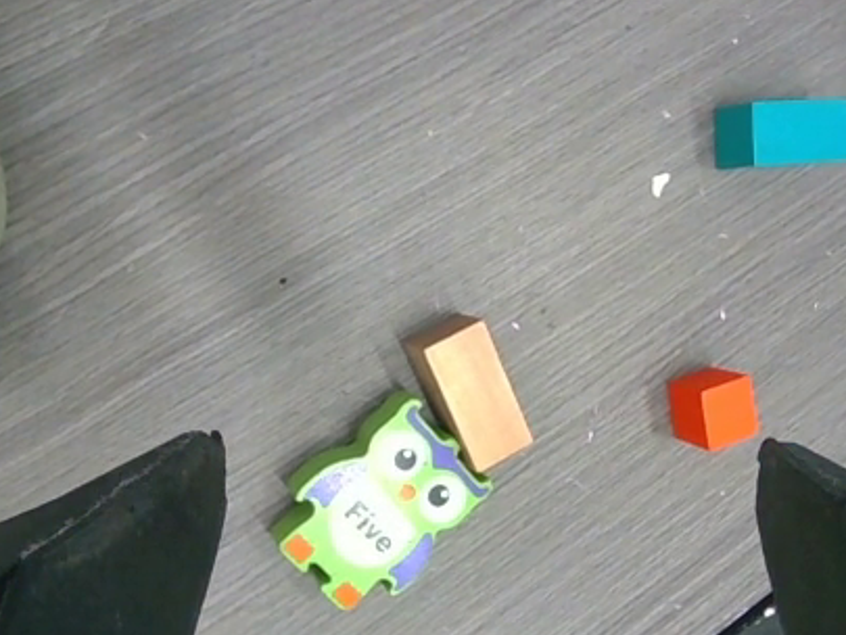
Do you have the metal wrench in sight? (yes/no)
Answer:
No
Where in the image do you see a red cube, and how far from the camera (in millimeters)?
Answer:
<713, 406>, 357 mm
Where in the image can you see the teal block?
Answer:
<784, 130>
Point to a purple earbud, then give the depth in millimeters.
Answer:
Not in this picture
